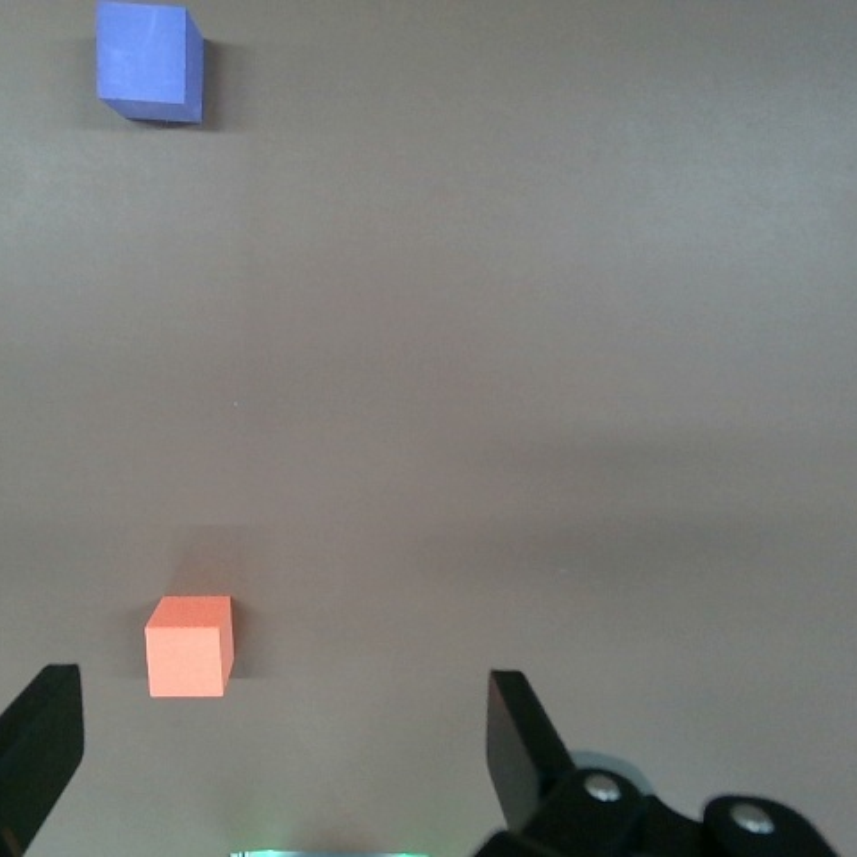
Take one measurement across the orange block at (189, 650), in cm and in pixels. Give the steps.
Actual size ≈ 8.1 cm
Edges: (189, 597), (189, 695)
Apparent size = 695 - 597 = 98 px
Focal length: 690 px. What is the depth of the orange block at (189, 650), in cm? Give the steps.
Distance = focal length * actual size / apparent size = 690 * 8.1 / 98 = 57.0 cm
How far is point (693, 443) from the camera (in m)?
0.579
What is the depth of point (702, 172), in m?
0.532
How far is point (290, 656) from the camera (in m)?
0.620
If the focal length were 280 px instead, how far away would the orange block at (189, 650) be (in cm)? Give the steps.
Distance = focal length * actual size / apparent size = 280 * 8.1 / 98 = 23.1 cm
